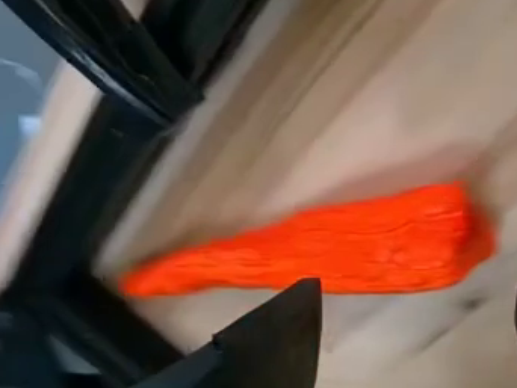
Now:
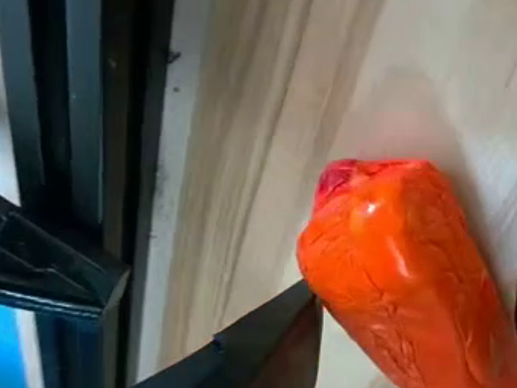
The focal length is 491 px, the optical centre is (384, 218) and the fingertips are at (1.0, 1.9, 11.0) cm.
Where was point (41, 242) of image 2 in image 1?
[145, 57]
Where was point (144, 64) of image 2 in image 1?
out of view
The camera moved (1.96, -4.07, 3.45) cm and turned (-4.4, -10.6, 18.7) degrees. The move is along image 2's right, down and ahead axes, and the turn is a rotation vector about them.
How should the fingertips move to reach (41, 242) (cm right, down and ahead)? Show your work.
In image 1: (145, 57)
Lens distortion: small
With the camera's turn undone = (145, 57) rotated by (4.4, 10.6, -18.7) degrees = (203, 96)
Parallax in x = 203 − 41 = 162 px
Pixels from centre = 203 − 384 = -181 px
Depth = (focal length × move right − pixels from centre × move ahead) / parallax = (491 × 1.96 − (-181) × 3.45) / 162 = (962.36 − (-624.45)) / 162 = 1586.81 / 162 = 9.8 cm
Right of the camera = (x − centre x) × depth / focal length = (41 − 384) × 9.8 / 491 = -6.8 cm
Down from the camera = (y − centre y) × depth / focal length = (242 − 218) × 9.8 / 491 = 0.5 cm
Offset = (right, down, depth) − fingertips = (-6.8, 0.5, 9.8) − (1.0, 1.9, 11.0) = (-7.8, -1.4, -1.2) cm
Is that point where the fingertips would close? no
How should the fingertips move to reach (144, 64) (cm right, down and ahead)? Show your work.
In image 1: out of view, so can't triangulate
Depth ≈ 9.2 cm
Right of the camera = (x − centre x) × depth / focal length = (144 − 384) × 9.2 / 491 = -4.5 cm
Down from the camera = (y − centre y) × depth / focal length = (64 − 218) × 9.2 / 491 = -2.9 cm
Offset = (right, down, depth) − fingertips = (-4.5, -2.9, 9.2) − (1.0, 1.9, 11.0) = (-5.5, -4.8, -1.8) cm
Is that point where the fingertips would close? no
